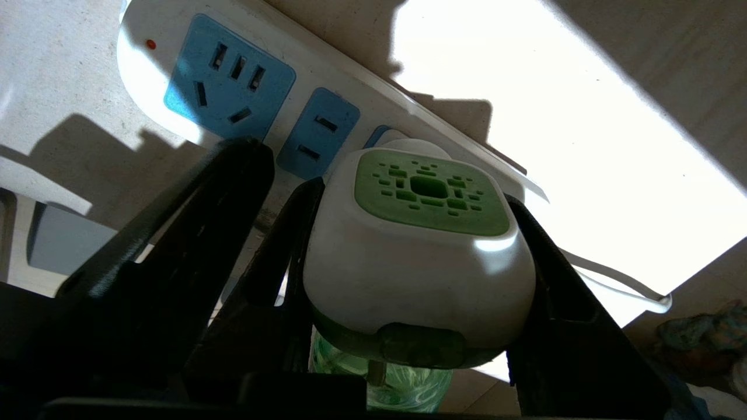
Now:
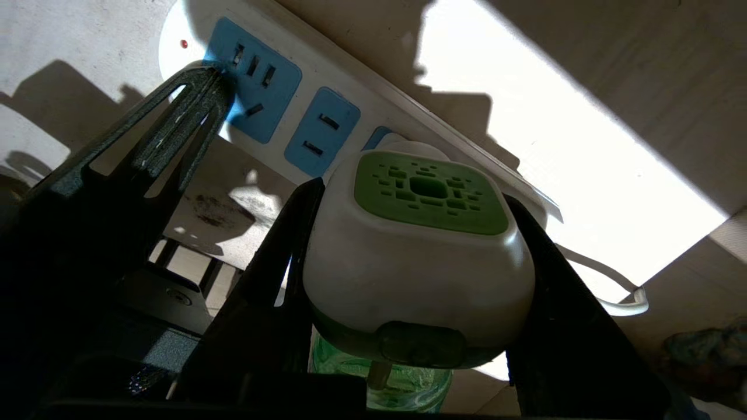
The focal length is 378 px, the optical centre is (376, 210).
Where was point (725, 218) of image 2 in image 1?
out of view
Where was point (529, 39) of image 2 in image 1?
[578, 24]
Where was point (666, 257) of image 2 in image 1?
[704, 260]
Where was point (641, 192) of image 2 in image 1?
[684, 192]
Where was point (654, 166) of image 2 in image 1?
[700, 164]
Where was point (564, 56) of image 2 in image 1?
[614, 44]
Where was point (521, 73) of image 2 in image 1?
[566, 64]
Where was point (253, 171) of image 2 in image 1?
hidden
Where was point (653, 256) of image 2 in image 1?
[690, 259]
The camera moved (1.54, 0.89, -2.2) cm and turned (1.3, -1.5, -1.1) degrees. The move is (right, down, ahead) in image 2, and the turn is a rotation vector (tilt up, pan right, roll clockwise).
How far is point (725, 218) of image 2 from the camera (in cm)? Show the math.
In image 1: out of view, so can't triangulate
Depth by eye ≈ 22.6 cm
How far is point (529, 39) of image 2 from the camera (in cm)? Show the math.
In image 1: (578, 24)
Lens distortion: small
Without the rotation = (578, 24) rotated by (-1.3, 1.5, 1.1) degrees = (592, 36)
Parallax in x = 592 − 529 = 63 px
Pixels from centre = 592 − 376 = 216 px
Depth = (focal length × move right − pixels from centre × move ahead) ÷ parallax = (378 × 1.54 − 216 × (-2.2)) ÷ 63 = (582.12 − (-475.2)) ÷ 63 = 1057.32 ÷ 63 = 16.8 cm
